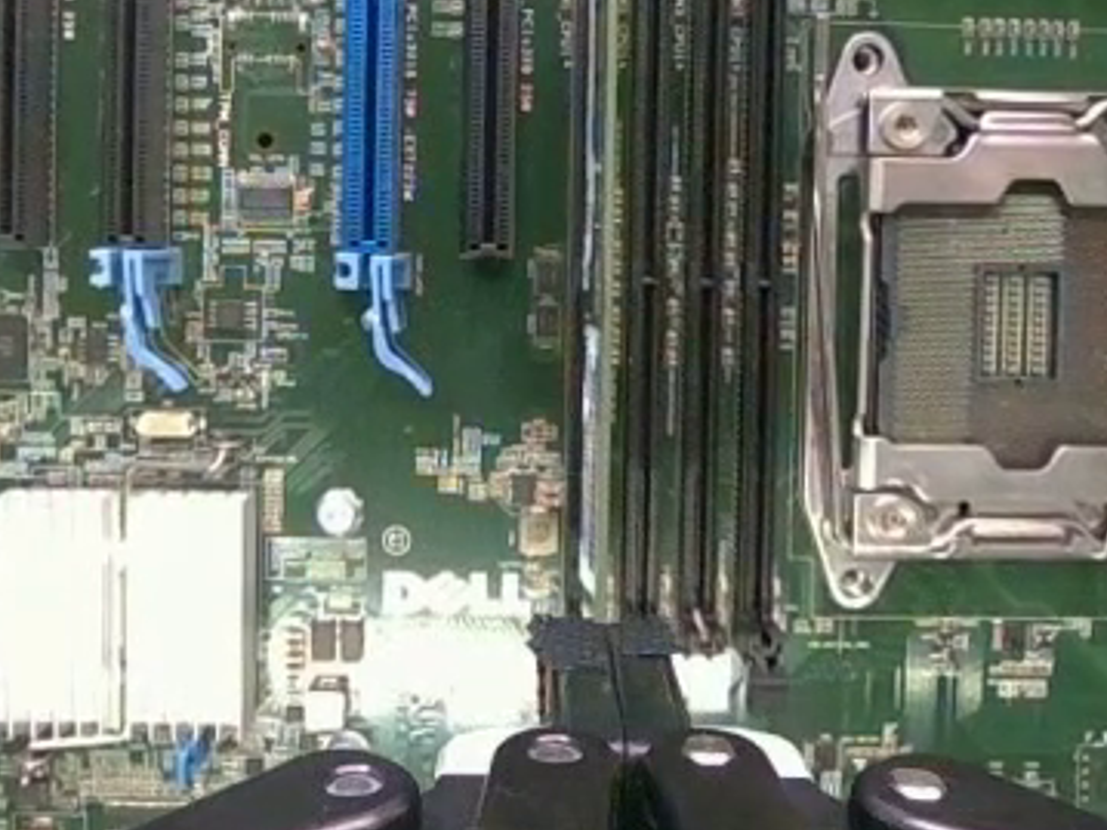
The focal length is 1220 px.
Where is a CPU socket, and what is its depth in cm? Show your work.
Location: (1022, 344)
Edge pixels: (1028, 555), (1032, 92)
Span in the image = √((1032 − 1028)² + (555 − 92)²) = 463 px
Physical span ≈ 8.3 cm
Depth = focal length × physical span / span in the image = 1220 × 8.3 / 463 = 21.9 cm
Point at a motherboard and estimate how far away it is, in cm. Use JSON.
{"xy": [747, 87], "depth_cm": 21.7}
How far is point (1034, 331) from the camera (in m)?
0.219
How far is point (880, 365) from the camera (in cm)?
21.7
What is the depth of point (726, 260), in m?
0.217
